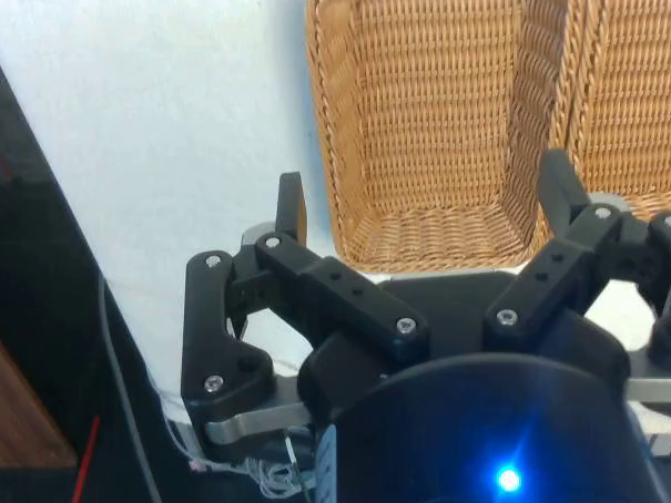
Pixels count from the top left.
The camera sees pixel column 351, row 60 at a depth of 21.9 inches.
Along the camera's viewing axis, pixel column 449, row 39 is 21.7 inches out.
Pixel column 240, row 17 appears at a camera distance of 21.7 inches.
